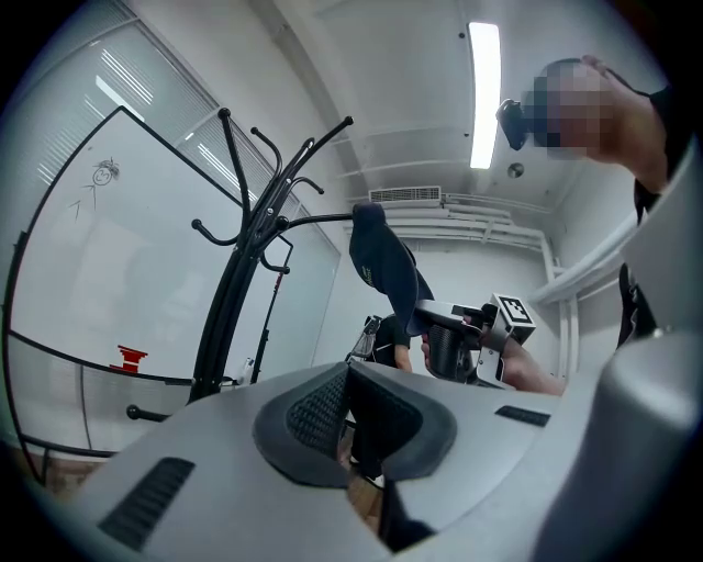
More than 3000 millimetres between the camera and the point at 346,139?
No
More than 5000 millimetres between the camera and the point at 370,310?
No
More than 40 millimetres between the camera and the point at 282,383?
Yes
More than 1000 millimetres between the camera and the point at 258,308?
No
